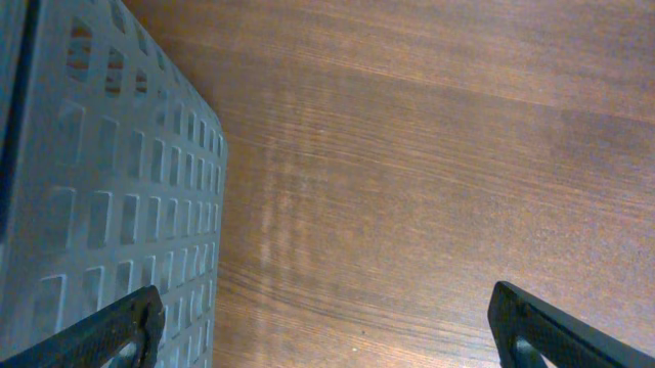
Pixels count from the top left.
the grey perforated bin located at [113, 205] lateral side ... Left
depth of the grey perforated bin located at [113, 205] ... 0.166 m
